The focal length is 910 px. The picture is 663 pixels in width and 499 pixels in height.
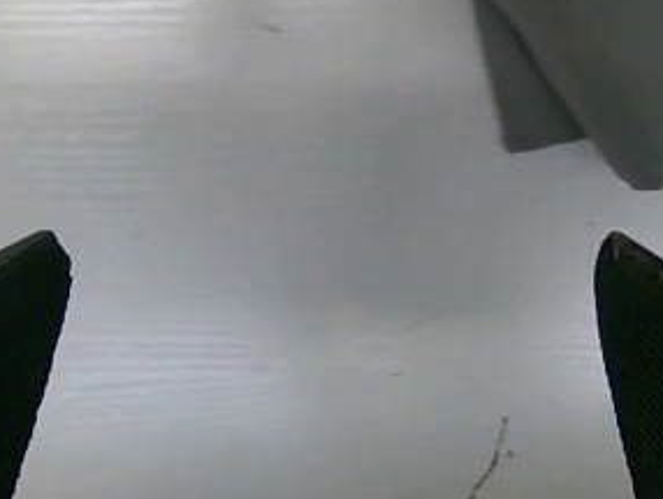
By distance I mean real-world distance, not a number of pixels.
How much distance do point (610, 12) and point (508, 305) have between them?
12.3cm

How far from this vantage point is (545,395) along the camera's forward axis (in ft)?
1.22

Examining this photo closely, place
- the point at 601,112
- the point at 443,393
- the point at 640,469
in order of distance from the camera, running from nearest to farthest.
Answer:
the point at 640,469
the point at 601,112
the point at 443,393

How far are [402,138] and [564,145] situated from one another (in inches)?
2.48

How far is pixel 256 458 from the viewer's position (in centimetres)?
36.6

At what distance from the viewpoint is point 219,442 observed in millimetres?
363

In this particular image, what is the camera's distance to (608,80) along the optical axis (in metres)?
0.30

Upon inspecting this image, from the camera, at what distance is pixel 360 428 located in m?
0.37

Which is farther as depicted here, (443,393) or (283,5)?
(443,393)

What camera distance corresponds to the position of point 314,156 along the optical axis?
0.34 m

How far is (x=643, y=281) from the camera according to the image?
0.398ft

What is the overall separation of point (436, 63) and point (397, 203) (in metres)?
0.05

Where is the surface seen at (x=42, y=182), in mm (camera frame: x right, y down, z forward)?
(-103, -25, 329)

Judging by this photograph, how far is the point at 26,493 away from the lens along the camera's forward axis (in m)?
0.36

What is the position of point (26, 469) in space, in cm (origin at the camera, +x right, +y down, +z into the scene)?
(-11.5, 8.2, 35.8)

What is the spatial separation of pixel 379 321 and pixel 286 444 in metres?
0.06

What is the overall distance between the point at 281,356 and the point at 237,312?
0.03 meters

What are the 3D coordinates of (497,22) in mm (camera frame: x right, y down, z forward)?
(61, -84, 327)

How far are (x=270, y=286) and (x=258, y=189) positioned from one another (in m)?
0.04

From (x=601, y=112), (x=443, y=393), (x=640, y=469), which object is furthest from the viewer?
(x=443, y=393)

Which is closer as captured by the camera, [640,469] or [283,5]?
[640,469]

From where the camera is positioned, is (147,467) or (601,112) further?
(147,467)

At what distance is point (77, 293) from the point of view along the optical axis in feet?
1.12
